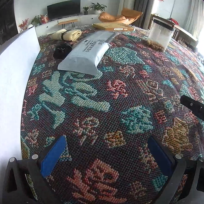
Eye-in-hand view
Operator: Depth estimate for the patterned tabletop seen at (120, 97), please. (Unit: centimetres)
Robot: 15.4 cm
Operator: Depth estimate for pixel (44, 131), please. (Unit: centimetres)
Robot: 11.6 cm
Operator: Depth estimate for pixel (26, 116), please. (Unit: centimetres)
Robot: 12.6 cm
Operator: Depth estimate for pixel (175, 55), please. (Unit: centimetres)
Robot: 30.3 cm
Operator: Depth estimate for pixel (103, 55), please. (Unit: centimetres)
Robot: 22.3 cm
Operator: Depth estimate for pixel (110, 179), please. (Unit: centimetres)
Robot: 8.7 cm
